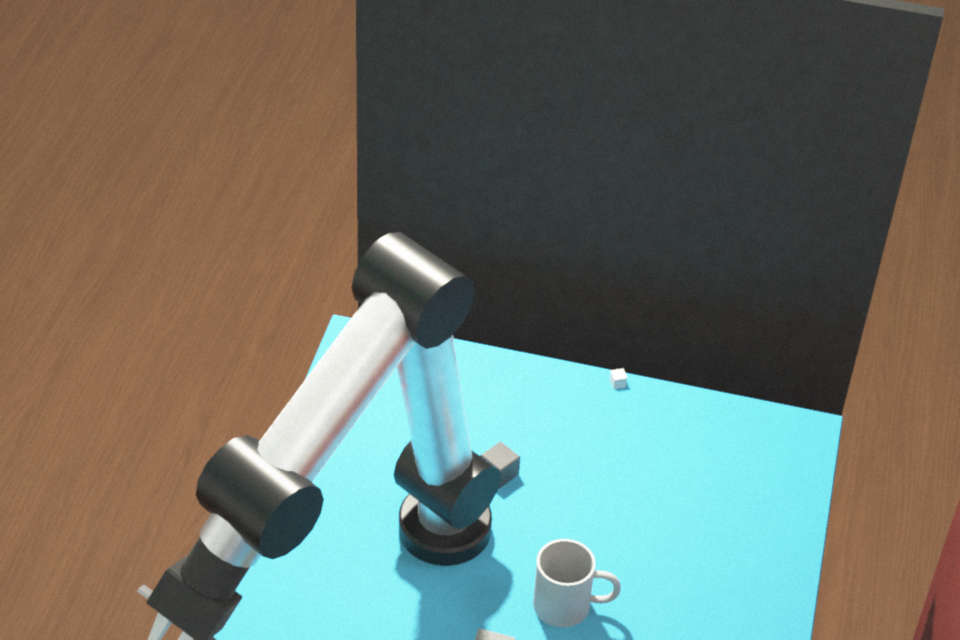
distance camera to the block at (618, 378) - 2.74 m
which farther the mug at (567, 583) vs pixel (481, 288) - pixel (481, 288)
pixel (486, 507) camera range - 2.48 m
